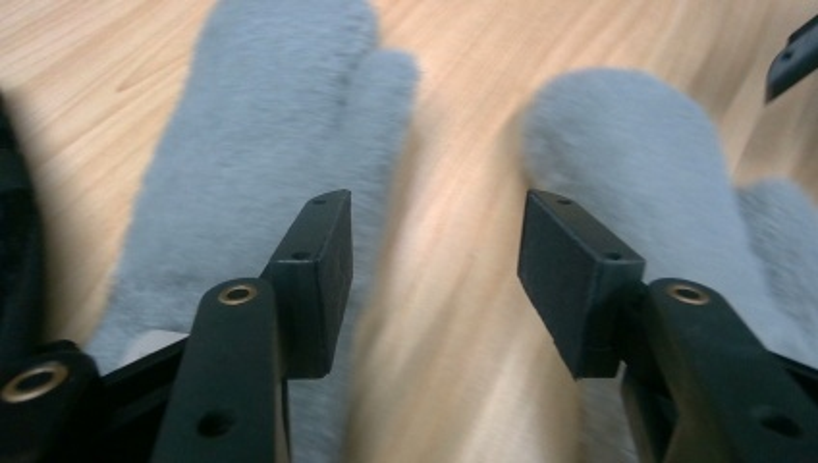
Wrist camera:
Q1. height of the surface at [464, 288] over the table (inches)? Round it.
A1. About 0 inches

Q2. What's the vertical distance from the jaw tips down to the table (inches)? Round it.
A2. About 2 inches

